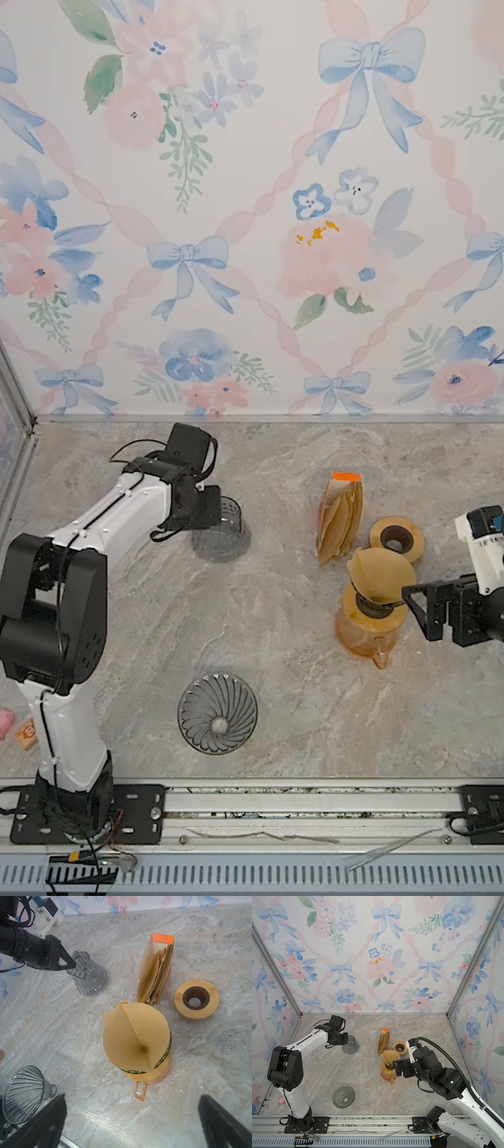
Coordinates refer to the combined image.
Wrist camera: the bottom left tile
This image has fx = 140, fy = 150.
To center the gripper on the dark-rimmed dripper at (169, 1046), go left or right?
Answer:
right
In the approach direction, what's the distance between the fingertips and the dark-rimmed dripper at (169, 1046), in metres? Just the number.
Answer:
0.091
